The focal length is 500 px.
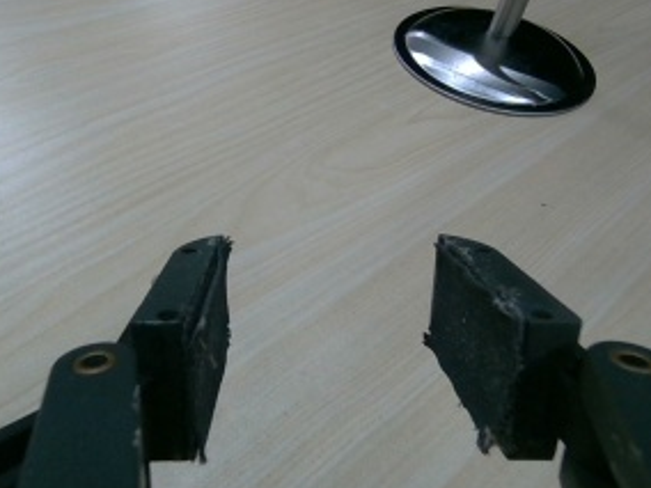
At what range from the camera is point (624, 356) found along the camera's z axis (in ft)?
0.224

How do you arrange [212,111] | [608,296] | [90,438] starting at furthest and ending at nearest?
1. [212,111]
2. [608,296]
3. [90,438]

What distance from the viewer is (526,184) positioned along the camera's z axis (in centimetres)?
29.7

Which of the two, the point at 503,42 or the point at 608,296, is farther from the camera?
the point at 503,42

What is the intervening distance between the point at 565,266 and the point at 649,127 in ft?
0.539

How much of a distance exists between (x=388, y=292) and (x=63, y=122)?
207mm

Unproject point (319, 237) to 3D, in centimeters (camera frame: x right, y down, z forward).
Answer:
(-0.3, -0.4, 24.9)

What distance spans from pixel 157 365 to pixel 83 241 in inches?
7.12

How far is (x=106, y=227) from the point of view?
0.234 m

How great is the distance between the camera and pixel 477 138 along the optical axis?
1.046ft

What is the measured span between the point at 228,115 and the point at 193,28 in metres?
0.107

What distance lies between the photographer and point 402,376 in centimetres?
20.8

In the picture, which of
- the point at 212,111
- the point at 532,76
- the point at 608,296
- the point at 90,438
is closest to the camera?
the point at 90,438

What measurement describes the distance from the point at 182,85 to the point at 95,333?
0.589 feet

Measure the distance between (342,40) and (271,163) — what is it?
0.153m

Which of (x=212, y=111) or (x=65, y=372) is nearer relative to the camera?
(x=65, y=372)

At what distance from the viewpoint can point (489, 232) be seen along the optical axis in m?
0.267

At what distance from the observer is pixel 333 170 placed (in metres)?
0.281

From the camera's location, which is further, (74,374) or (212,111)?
(212,111)

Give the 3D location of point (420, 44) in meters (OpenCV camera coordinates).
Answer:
(0.069, -0.146, 0.367)

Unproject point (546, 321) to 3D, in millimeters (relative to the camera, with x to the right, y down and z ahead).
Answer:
(31, 11, 72)

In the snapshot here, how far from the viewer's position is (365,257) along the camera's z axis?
24.5 centimetres

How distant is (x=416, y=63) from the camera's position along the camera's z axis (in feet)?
1.171
